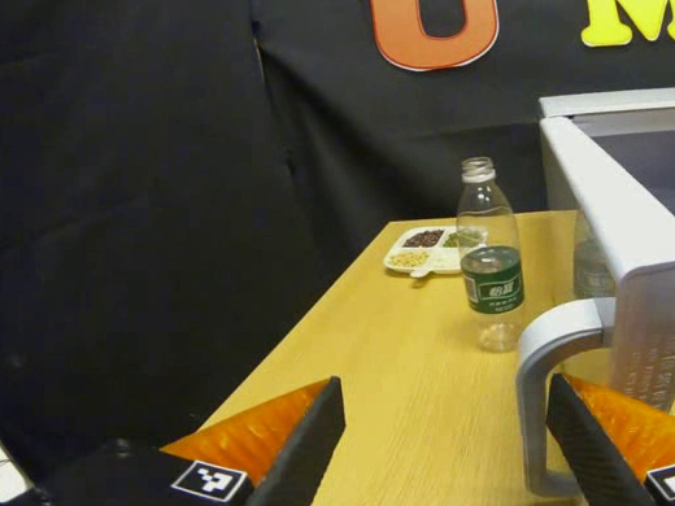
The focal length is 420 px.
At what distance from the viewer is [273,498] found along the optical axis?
0.087 m

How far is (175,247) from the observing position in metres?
0.797

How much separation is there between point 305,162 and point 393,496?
81.6 centimetres

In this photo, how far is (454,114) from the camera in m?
0.781

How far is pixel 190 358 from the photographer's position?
33.00 inches

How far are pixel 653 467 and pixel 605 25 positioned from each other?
0.902 metres

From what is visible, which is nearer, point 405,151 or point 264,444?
point 264,444

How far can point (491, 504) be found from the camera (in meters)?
0.239

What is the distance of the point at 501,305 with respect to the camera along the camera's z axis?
0.379 metres

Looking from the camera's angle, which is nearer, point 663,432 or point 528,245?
point 663,432

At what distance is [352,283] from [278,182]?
1.309ft

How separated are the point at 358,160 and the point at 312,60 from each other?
11.07 inches

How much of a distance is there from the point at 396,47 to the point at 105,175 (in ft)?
2.151

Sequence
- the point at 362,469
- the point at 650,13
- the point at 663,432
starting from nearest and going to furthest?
the point at 663,432 < the point at 362,469 < the point at 650,13

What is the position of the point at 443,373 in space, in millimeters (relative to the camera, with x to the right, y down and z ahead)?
(100, 140, 395)

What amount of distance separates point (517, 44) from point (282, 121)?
0.552 meters

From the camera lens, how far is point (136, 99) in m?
0.685

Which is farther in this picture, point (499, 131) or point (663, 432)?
point (499, 131)

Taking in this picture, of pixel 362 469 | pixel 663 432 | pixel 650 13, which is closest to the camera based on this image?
pixel 663 432

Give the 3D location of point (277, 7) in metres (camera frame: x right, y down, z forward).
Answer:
(-0.184, -0.629, 0.807)

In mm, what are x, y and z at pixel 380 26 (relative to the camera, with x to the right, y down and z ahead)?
(65, -543, 760)

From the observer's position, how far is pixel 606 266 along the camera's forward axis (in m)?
0.105

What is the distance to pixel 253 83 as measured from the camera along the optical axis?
0.841 m
